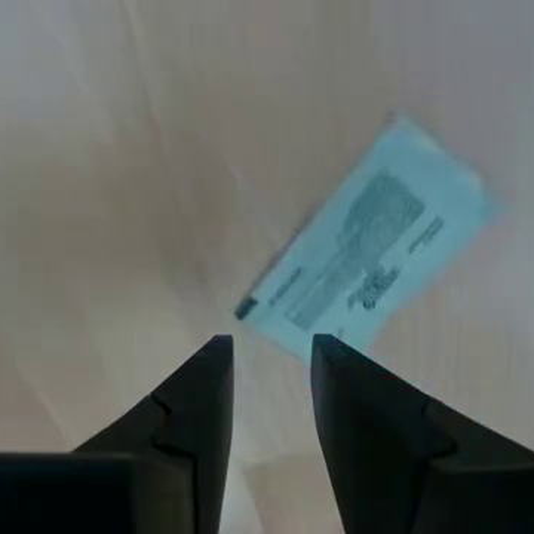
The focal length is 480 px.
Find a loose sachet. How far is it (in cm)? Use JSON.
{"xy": [371, 244], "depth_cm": 12.3}
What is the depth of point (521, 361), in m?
0.143
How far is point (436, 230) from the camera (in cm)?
12.2
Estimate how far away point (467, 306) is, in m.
0.133
